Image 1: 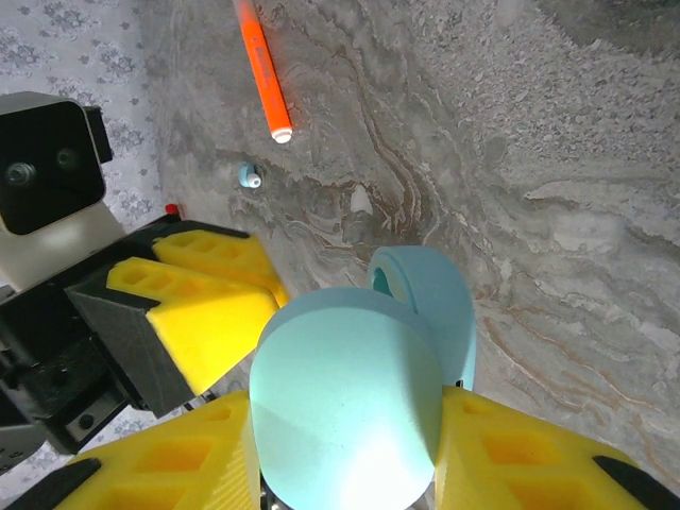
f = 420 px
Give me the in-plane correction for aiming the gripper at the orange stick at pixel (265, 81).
5.6 cm left, 5.8 cm up
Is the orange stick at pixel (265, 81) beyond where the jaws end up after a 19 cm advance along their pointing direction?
yes
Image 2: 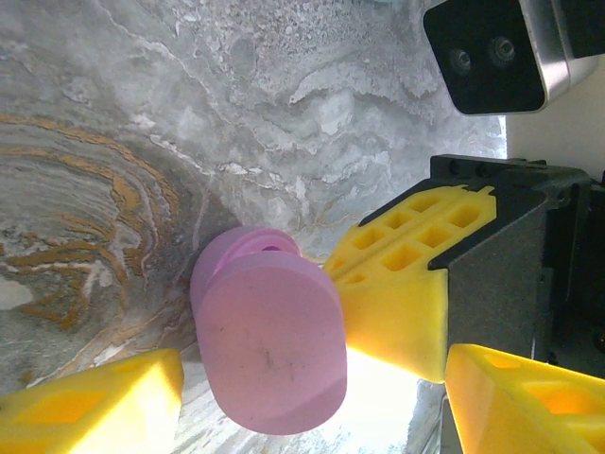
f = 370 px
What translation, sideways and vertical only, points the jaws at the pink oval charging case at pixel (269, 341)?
1.1 cm left, 0.3 cm up
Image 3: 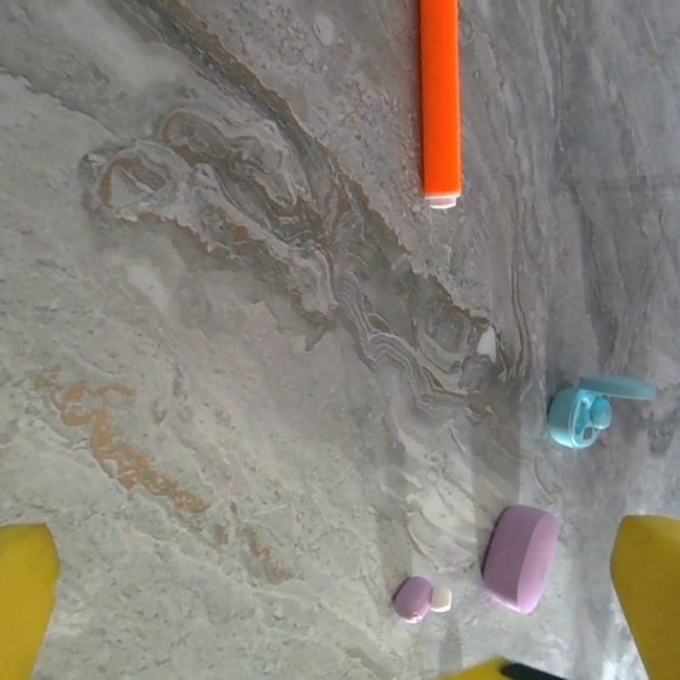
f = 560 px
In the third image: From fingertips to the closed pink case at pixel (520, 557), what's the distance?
approx. 26.0 cm
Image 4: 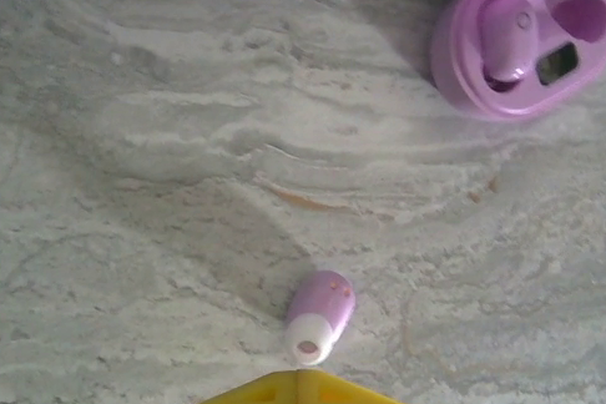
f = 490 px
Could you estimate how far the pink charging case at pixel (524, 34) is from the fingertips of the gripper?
approx. 10.5 cm
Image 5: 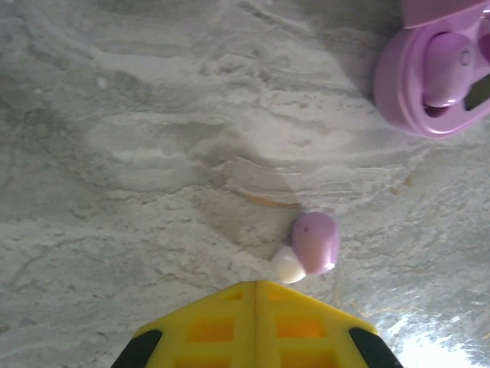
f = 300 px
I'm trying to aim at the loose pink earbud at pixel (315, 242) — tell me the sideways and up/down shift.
2.1 cm right, 1.1 cm up
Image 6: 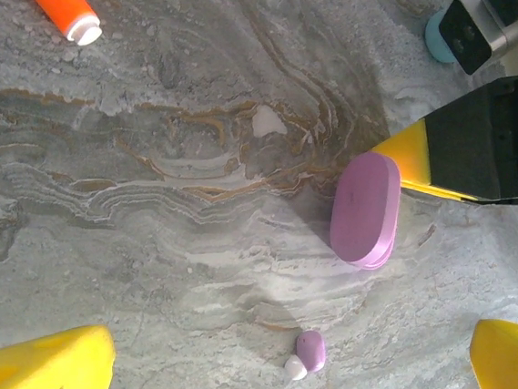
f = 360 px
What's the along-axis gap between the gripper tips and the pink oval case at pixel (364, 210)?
approx. 9.4 cm
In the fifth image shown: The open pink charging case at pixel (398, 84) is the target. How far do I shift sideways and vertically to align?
4.4 cm right, 6.0 cm up
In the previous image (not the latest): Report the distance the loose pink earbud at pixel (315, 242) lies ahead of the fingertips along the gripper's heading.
approx. 1.3 cm
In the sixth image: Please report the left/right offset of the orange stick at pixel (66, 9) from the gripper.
8.8 cm left
